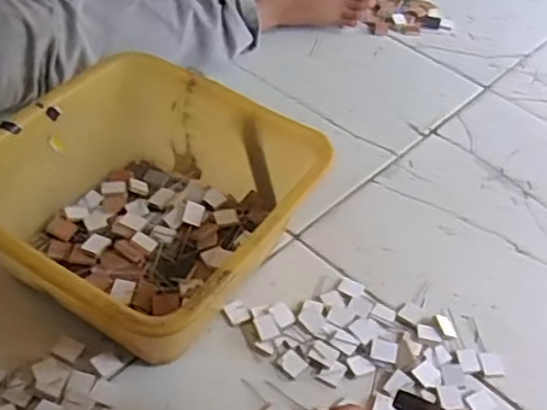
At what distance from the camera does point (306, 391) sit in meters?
0.595

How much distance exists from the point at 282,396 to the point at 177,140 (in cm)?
29.7

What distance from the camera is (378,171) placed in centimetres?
78.8

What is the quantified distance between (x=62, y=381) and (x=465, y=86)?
0.649 m

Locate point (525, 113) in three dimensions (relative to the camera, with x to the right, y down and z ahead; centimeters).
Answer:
(33.8, -12.2, 88.9)

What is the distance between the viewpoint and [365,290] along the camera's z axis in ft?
2.207

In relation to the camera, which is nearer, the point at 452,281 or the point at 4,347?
the point at 4,347

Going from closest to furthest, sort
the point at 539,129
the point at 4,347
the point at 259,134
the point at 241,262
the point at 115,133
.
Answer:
the point at 241,262 → the point at 4,347 → the point at 259,134 → the point at 115,133 → the point at 539,129

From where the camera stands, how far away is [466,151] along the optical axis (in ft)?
2.721

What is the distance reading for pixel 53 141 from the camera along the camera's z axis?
665mm

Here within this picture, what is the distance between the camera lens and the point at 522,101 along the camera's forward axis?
2.972 ft

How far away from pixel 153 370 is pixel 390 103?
0.481 metres

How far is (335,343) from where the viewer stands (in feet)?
2.035

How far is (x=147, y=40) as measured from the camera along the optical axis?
82.4cm

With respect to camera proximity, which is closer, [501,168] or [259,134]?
[259,134]

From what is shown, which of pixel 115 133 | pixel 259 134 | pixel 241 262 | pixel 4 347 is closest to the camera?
pixel 241 262

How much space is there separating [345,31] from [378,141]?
237 mm

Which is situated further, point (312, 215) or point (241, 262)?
point (312, 215)

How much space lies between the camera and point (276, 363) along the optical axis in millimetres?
610

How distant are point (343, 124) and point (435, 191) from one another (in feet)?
0.494

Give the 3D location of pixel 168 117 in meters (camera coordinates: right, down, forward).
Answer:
(-0.113, -0.094, 0.729)

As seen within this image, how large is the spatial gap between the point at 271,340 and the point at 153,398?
113mm

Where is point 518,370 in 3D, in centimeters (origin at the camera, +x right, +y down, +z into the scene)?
(22.7, 15.3, 62.5)
